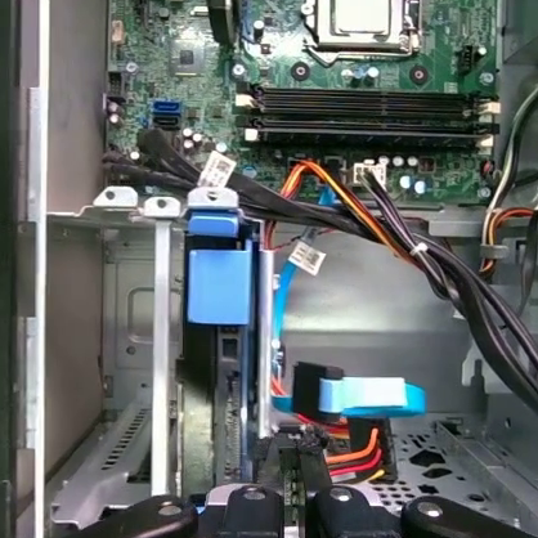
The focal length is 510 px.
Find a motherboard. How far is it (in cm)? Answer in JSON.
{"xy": [344, 57], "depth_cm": 31.6}
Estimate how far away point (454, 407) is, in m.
0.34
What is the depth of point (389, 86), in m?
0.32
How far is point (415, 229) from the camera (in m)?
0.33
